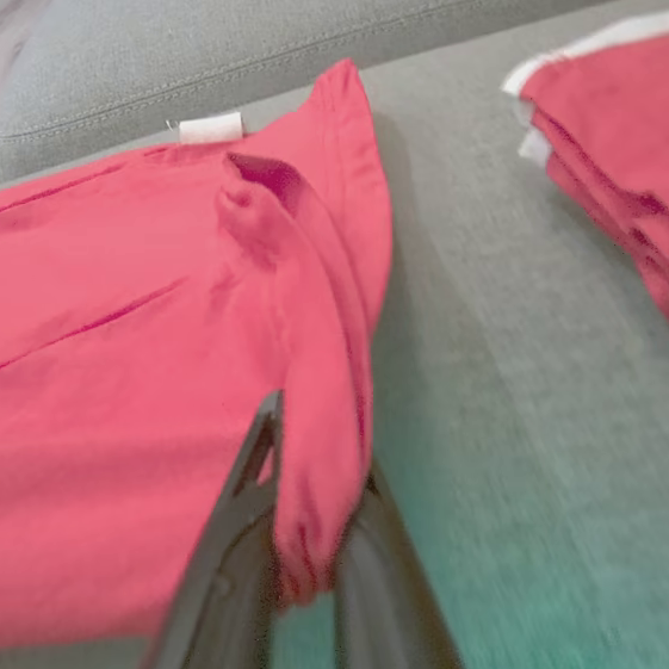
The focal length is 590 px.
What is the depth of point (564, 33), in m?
0.27
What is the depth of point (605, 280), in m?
0.15
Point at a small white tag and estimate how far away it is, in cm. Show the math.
Position in the image: (215, 129)
Opposite edges: (179, 135), (243, 124)
Size in pixels = sqrt((243 - 179)^2 + (135 - 124)^2) = 65 px
True size ≈ 3.1 cm
Distance = focal length * true size / size in pixels = 590 * 3.1 / 65 = 28.1 cm
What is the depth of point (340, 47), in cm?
40.9
